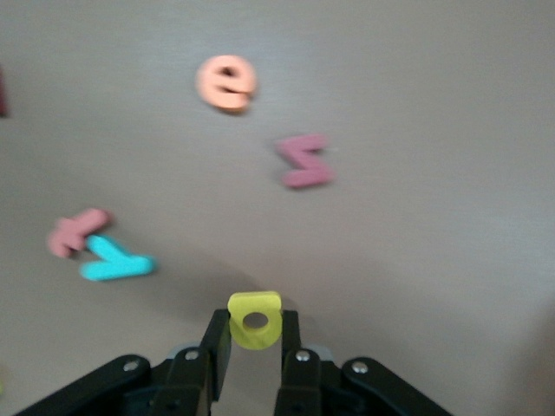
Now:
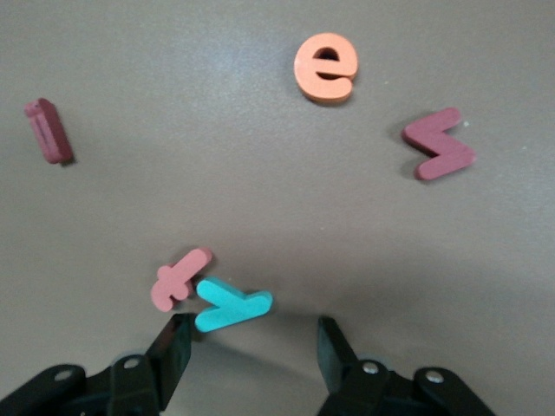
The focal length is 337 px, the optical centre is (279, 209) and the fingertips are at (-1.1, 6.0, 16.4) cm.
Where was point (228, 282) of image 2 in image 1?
[117, 241]
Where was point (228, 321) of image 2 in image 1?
[110, 274]
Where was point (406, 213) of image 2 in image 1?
[272, 210]
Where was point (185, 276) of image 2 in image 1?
[80, 229]
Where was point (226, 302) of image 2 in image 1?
[112, 258]
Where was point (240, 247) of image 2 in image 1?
[134, 215]
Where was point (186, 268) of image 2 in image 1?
[82, 223]
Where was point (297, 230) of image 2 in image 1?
[184, 208]
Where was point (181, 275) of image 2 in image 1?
[77, 228]
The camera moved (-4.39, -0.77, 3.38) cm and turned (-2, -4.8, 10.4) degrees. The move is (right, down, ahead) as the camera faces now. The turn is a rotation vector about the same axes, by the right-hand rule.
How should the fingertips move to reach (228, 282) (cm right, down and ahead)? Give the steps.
Match in image 1: (117, 241)
Lens distortion: small
With the camera's turn undone = (117, 241) rotated by (2, 4.8, -10.4) degrees = (158, 253)
Parallax in x = 158 - 228 = -70 px
Pixels from centre = 158 - 279 = -121 px
Depth = (focal length × move right - pixels from centre × move ahead) / parallax = (337 × (-4.39) - (-121) × 3.38) / (-70) = (-1479.43 - (-408.98)) / (-70) = -1070.45 / (-70) = 15.3 cm
Right of the camera = (x - centre x) × depth / focal length = (228 - 279) × 15.3 / 337 = -2.3 cm
Down from the camera = (y - centre y) × depth / focal length = (282 - 209) × 15.3 / 337 = 3.3 cm
From the fingertips = (right, down, depth) - fingertips = (-2.3, 3.3, 15.3) - (-1.1, 6.0, 16.4) = (-1.2, -2.7, -1.1) cm
Between the fingers? no
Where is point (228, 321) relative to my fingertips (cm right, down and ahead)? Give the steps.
Match in image 1: (110, 274)
Lens distortion: small
With the camera's turn undone = (110, 274) rotated by (2, 4.8, -10.4) degrees = (158, 285)
Parallax in x = 158 - 228 = -70 px
Pixels from centre = 158 - 279 = -121 px
Depth = (focal length × move right - pixels from centre × move ahead) / parallax = (337 × (-4.39) - (-121) × 3.38) / (-70) = (-1479.43 - (-408.98)) / (-70) = -1070.45 / (-70) = 15.3 cm
Right of the camera = (x - centre x) × depth / focal length = (228 - 279) × 15.3 / 337 = -2.3 cm
Down from the camera = (y - centre y) × depth / focal length = (321 - 209) × 15.3 / 337 = 5.1 cm
From the fingertips = (right, down, depth) - fingertips = (-2.3, 5.1, 15.3) - (-1.1, 6.0, 16.4) = (-1.2, -0.9, -1.1) cm
Between the fingers? yes
